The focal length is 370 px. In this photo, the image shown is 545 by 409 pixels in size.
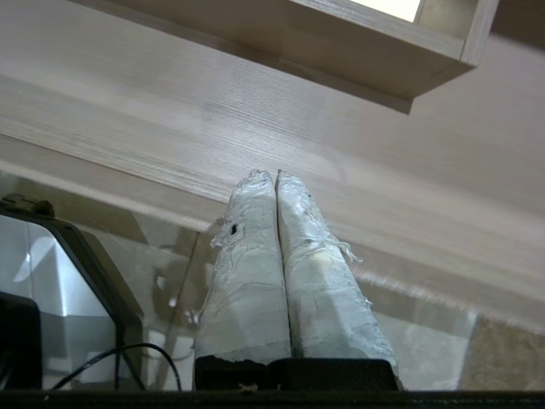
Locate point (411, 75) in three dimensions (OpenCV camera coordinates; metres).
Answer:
(0.137, -0.128, 0.377)

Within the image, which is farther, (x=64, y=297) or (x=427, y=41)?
(x=64, y=297)

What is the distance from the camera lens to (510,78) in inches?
18.17

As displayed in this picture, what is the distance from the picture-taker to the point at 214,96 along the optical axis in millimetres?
410

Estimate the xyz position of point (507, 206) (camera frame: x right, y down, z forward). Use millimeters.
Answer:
(282, 2, 468)

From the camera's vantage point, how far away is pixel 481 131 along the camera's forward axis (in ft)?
1.501

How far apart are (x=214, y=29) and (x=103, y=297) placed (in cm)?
34.5

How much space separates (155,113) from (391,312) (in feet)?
1.820

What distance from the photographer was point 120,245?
63.1 cm

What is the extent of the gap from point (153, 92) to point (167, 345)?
0.455 metres

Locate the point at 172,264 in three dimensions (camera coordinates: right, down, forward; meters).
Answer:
(-0.180, 0.107, 0.643)

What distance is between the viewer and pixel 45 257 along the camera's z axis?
42.0 centimetres

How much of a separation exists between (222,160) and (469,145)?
293 millimetres

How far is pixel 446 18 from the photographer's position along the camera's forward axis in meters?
0.375

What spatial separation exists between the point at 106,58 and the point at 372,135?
1.022 ft

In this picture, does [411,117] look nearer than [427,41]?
No

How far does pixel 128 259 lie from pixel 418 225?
1.544 feet

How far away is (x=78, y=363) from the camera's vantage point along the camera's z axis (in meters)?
0.435

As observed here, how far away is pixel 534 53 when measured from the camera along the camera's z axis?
0.465 metres

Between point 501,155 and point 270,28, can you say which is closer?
point 270,28

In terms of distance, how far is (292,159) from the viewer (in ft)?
1.394
